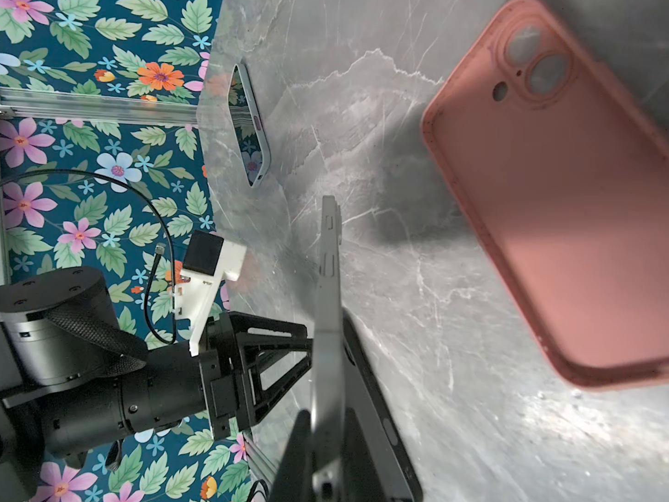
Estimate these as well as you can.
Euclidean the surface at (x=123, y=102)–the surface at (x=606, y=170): 33.6 inches
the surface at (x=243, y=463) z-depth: 28.3 inches
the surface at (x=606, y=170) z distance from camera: 4.9 inches
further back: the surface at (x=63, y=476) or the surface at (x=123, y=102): the surface at (x=123, y=102)
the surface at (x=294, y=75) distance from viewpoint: 12.4 inches
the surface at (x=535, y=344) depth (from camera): 6.1 inches
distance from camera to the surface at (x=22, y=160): 23.5 inches
